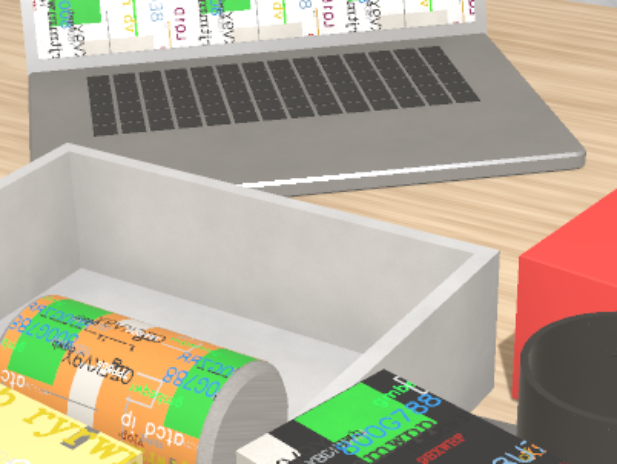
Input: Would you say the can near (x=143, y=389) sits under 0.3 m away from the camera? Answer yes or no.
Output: No.
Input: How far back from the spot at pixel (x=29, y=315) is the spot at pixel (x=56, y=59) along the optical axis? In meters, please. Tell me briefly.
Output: Estimated 0.437 m.
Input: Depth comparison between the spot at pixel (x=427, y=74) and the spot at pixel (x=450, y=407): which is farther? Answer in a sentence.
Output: That would be the spot at pixel (x=427, y=74).
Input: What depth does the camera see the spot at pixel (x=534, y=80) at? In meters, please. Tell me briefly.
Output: Estimated at 1.083 m.
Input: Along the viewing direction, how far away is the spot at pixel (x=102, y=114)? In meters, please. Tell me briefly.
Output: Depth: 1.015 m.
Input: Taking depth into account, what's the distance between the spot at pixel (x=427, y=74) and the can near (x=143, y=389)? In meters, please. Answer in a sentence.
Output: It comes to 0.509 m.
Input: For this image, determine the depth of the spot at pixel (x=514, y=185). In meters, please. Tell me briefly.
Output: Around 0.926 m.
